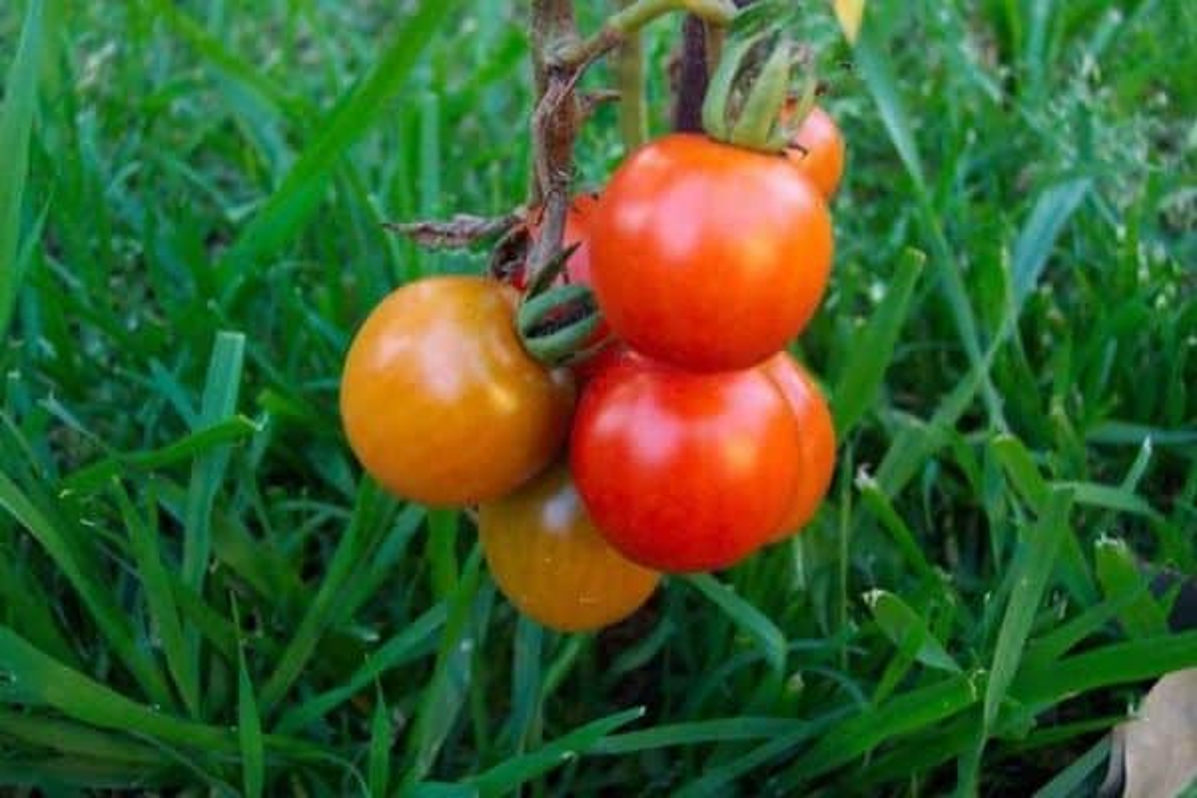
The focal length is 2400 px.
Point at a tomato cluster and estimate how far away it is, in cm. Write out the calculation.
Pixel: (633, 405)
Endpoints: (421, 501), (840, 166)
Span in pixels = √((840 - 421)² + (501 - 166)²) = 536 px
Real span ≈ 7.1 cm
Distance from the camera = focal length · real span / span in pixels = 2400 · 7.1 / 536 = 31.8 cm
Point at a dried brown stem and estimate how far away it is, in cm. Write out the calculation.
Pixel: (455, 230)
Endpoints: (384, 226), (521, 218)
Span in pixels = √((521 - 384)² + (226 - 218)²) = 137 px
Real span ≈ 1.9 cm
Distance from the camera = focal length · real span / span in pixels = 2400 · 1.9 / 137 = 33.3 cm
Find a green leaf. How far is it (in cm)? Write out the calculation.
Pixel: (1026, 597)
Endpoints: (986, 727), (1060, 491)
Span in pixels = √((1060 - 986)² + (727 - 491)²) = 247 px
Real span ≈ 3.7 cm
Distance from the camera = focal length · real span / span in pixels = 2400 · 3.7 / 247 = 36.0 cm
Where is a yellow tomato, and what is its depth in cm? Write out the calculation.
Pixel: (451, 394)
Endpoints: (384, 300), (515, 487)
Span in pixels = √((515 - 384)² + (487 - 300)²) = 228 px
Real span ≈ 3.1 cm
Distance from the camera = focal length · real span / span in pixels = 2400 · 3.1 / 228 = 32.6 cm
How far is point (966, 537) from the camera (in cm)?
44.4
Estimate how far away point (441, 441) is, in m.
0.321
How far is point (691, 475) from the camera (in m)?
0.314
